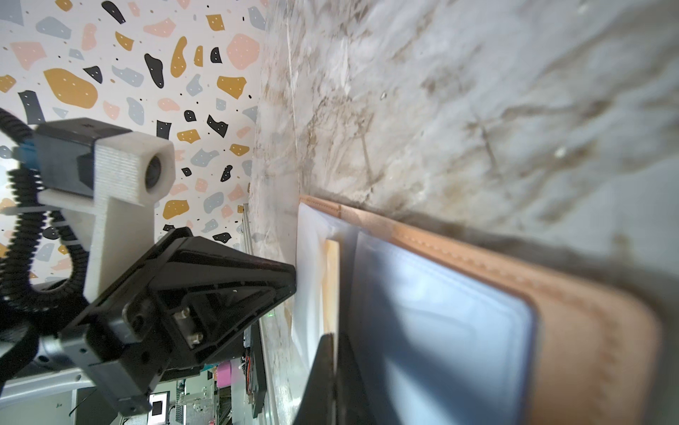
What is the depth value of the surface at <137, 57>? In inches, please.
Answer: 17 in
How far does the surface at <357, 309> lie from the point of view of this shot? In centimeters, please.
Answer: 11 cm
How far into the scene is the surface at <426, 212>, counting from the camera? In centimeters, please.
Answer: 8 cm
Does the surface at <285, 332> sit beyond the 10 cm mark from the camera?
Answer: yes
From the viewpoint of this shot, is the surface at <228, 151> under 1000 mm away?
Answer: yes
